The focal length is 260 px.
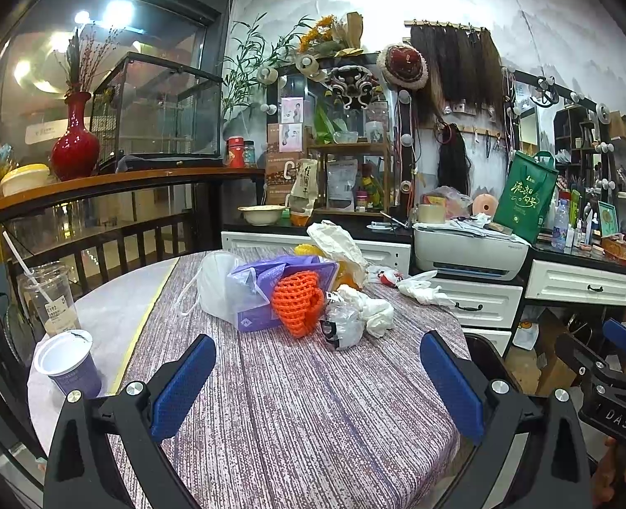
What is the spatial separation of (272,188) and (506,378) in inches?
47.55

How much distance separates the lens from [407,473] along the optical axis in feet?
0.43

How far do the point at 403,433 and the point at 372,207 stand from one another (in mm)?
1034

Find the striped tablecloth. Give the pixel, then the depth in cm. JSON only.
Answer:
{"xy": [300, 419], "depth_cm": 19.8}

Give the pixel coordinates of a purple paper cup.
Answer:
(70, 367)

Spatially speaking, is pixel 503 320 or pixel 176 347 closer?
pixel 176 347

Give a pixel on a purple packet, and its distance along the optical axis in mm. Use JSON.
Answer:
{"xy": [268, 287], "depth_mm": 313}

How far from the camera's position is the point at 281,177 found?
1195 mm

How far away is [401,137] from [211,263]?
1001mm

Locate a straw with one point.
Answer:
(20, 260)

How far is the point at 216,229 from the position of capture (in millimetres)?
1548

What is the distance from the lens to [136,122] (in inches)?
28.93

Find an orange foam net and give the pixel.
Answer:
(295, 302)

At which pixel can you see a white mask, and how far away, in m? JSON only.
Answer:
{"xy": [216, 283], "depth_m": 0.324}

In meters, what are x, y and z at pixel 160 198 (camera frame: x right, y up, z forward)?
(-0.954, 0.355, 1.360)

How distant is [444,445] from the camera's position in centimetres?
15.1

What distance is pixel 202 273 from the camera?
35.7 cm

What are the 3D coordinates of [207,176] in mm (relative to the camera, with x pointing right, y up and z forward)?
(-481, 356, 1051)

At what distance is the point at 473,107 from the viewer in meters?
0.87

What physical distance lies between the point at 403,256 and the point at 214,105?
46.59 inches

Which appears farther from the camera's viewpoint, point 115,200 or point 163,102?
point 115,200

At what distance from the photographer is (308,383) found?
0.801ft

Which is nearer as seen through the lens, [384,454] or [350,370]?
[384,454]
